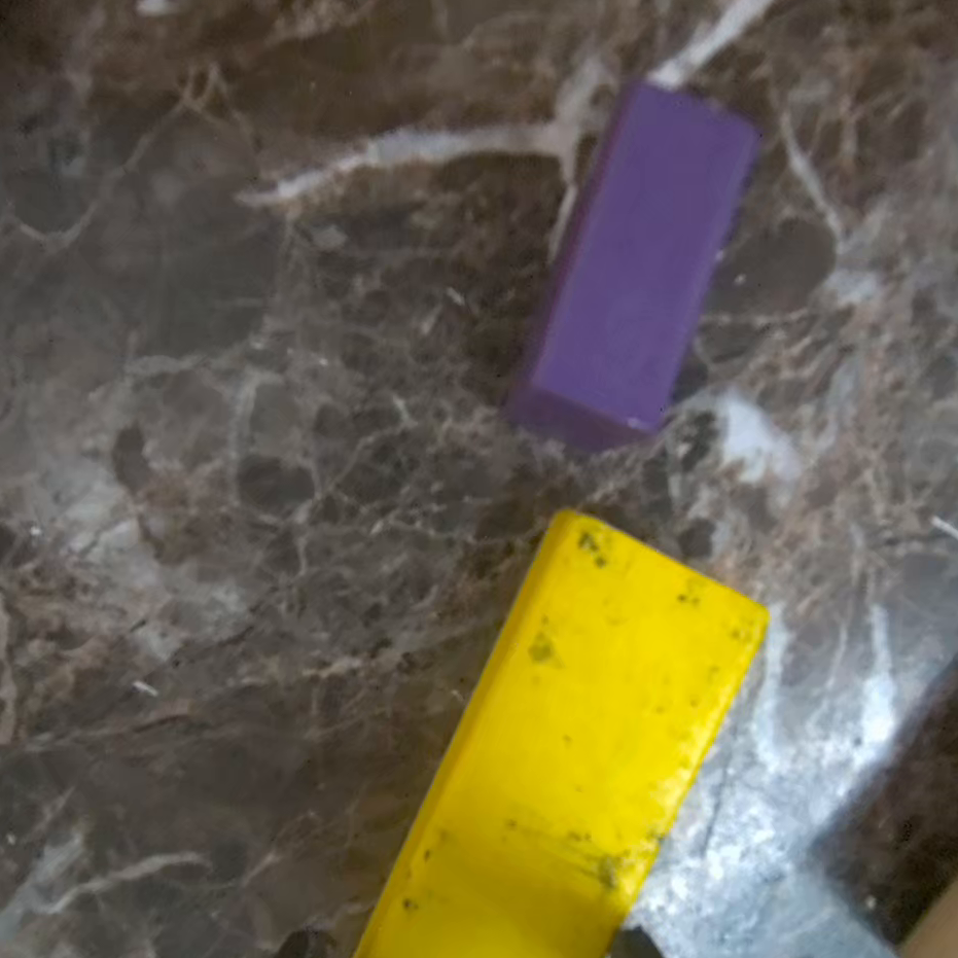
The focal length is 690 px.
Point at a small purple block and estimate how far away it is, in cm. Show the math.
Position in the image: (574, 403)
Endpoints: (563, 246), (704, 296)
Size in pixels = √((704 - 563)² + (296 - 246)²) = 150 px
Physical size ≈ 1.5 cm
Distance from the camera = focal length × physical size / size in pixels = 690 × 1.5 / 150 = 6.9 cm
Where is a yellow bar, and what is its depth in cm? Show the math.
Position in the image: (623, 651)
Endpoints: (416, 822), (623, 919)
Size in pixels = √((623 - 416)² + (919 - 822)²) = 229 px
Physical size ≈ 2.8 cm
Distance from the camera = focal length × physical size / size in pixels = 690 × 2.8 / 229 = 8.4 cm
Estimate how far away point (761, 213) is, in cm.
9.9
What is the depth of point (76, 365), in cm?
9.7
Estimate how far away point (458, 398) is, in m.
0.099
